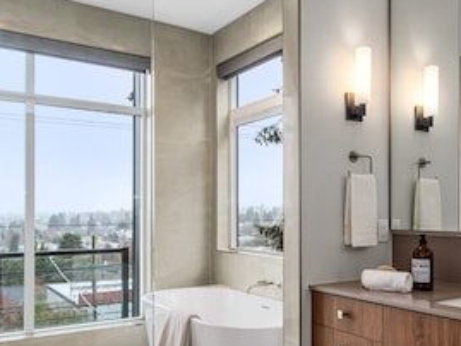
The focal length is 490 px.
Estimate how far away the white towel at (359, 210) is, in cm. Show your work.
Opposite edges: (361, 173), (361, 248)
True span ≈ 37.9 cm
Span in the image = 248 − 173 = 75 px
Distance from the camera = focal length × true span ÷ span in the image = 490 × 37.9 ÷ 75 = 247.6 cm
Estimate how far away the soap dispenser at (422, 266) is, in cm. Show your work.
Opposite edges: (422, 233), (422, 291)
True span ≈ 26.8 cm
Span in the image = 291 − 233 = 58 px
Distance from the camera = focal length × true span ÷ span in the image = 490 × 26.8 ÷ 58 = 226.4 cm
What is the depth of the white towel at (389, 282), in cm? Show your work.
Opposite edges: (360, 278), (412, 282)
True span ≈ 23.5 cm
Span in the image = √((412 − 360)² + (282 − 278)²) = 52 px
Distance from the camera = focal length × true span ÷ span in the image = 490 × 23.5 ÷ 52 = 221.4 cm
